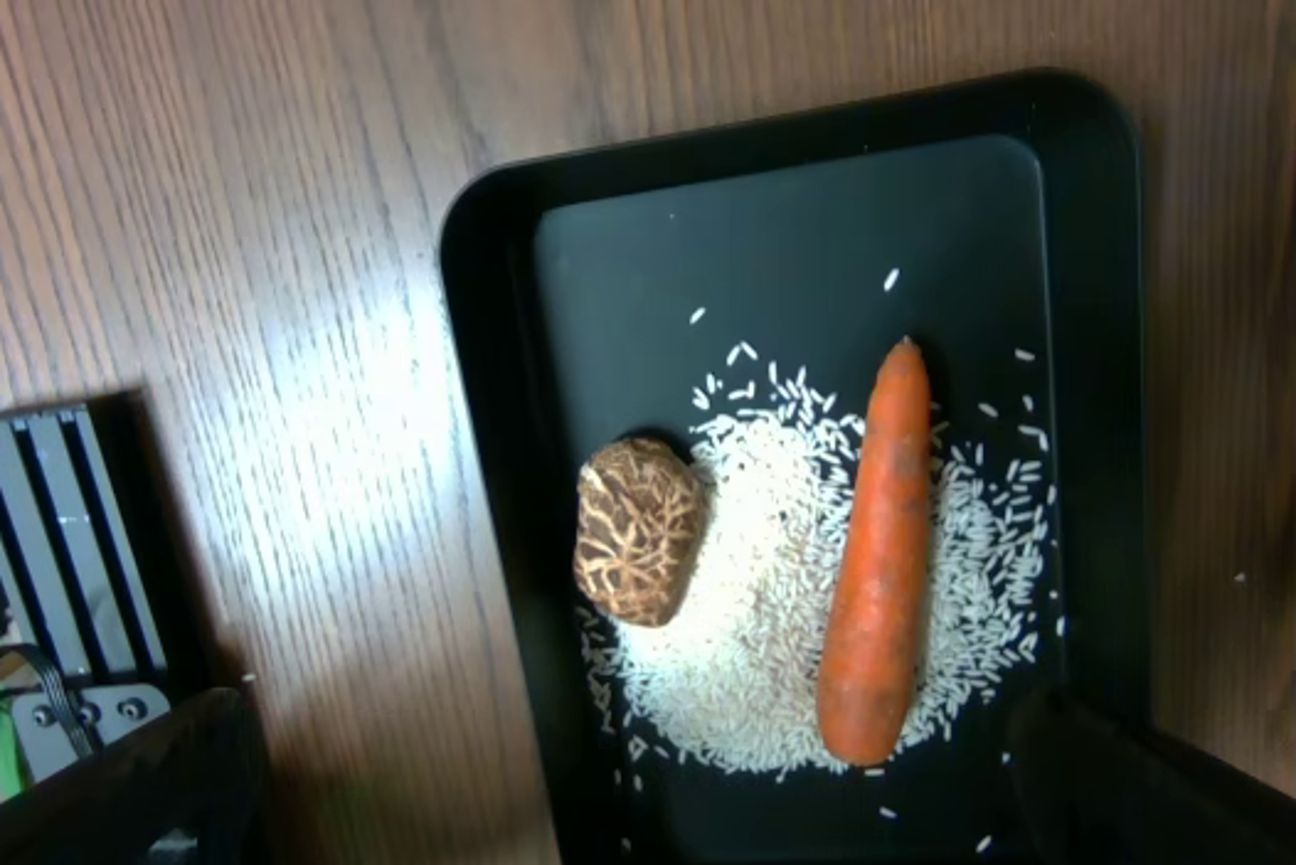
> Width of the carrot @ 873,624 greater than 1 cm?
yes
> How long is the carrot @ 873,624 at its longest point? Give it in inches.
5.4 in
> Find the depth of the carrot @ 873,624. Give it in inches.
9.9 in
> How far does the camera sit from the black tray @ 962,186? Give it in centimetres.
23.9 cm
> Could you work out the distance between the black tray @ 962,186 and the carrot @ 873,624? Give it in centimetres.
13.7 cm
